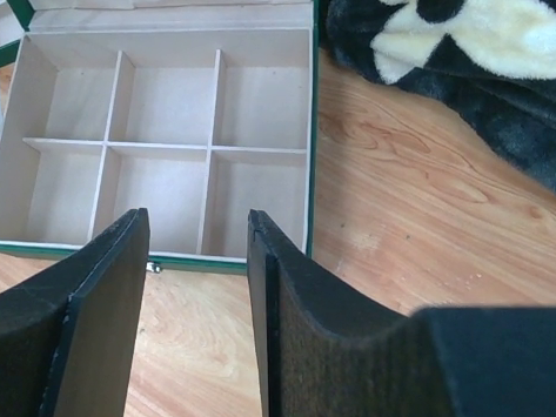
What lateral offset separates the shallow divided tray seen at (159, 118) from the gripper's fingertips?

left by 0.040 meters

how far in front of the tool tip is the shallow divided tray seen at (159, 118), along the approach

about 0.209 meters

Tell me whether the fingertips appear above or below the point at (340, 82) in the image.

below

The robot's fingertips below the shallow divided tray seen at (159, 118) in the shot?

yes

